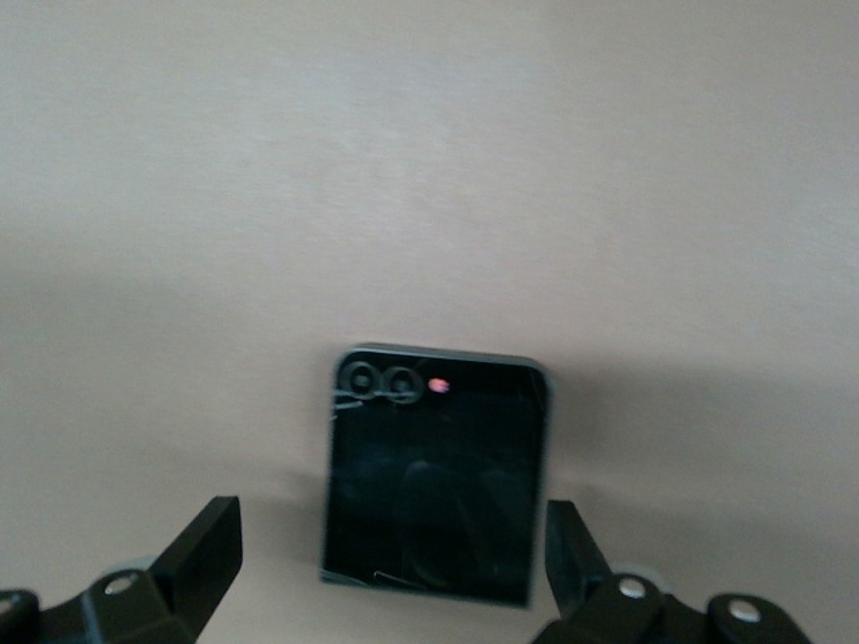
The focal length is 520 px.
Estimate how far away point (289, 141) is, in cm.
17.8
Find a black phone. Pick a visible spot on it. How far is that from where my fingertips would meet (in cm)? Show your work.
Where the fingertips would meet: at (398, 513), depth ≈ 16.4 cm
Black phone: at (439, 430), depth ≈ 17.0 cm
Forward = object depth - fingertip depth = 17.0 - 16.4 = 0.6 cm
Right of the fingertips ≈ 1.3 cm
Down from the fingertips ≈ -2.5 cm
Total distance = √(forward² + right² + down²) = √(0.6² + 1.3² + (-2.5)²) = 2.9 cm
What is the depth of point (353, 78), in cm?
17.4
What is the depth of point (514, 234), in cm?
17.4
